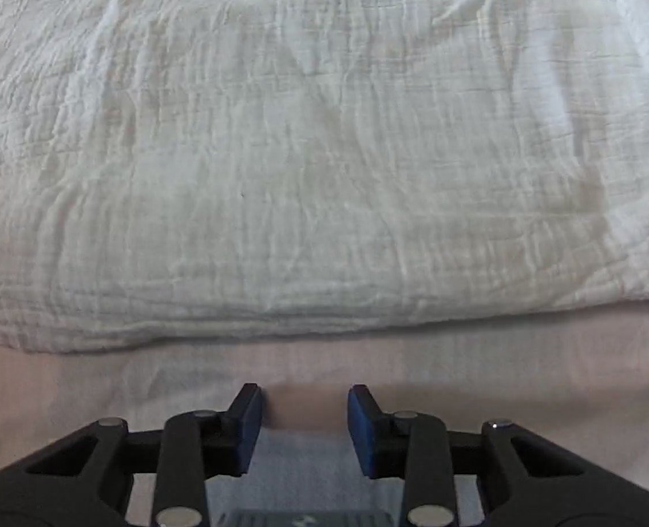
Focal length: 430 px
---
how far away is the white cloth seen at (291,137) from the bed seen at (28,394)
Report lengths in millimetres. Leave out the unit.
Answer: 169
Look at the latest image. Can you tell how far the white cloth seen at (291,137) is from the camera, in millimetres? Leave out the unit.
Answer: 194
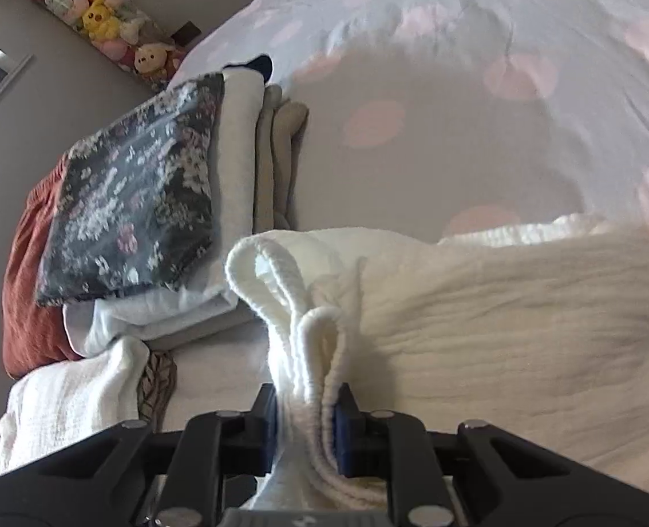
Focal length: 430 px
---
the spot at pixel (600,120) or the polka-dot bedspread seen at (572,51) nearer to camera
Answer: spot at pixel (600,120)
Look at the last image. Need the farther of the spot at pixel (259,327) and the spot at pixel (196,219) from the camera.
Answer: spot at pixel (259,327)
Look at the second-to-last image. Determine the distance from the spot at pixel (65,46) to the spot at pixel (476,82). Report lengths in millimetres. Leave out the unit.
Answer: 245
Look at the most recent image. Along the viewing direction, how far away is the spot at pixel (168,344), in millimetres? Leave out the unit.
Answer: 388
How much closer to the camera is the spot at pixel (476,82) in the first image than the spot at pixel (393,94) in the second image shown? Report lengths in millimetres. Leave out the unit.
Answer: 197
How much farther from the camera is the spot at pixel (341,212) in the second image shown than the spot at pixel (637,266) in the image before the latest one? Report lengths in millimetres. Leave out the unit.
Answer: 196
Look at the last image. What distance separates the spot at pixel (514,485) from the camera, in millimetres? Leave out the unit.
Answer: 60
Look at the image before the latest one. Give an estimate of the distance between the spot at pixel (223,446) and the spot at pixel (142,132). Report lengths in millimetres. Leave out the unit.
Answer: 162
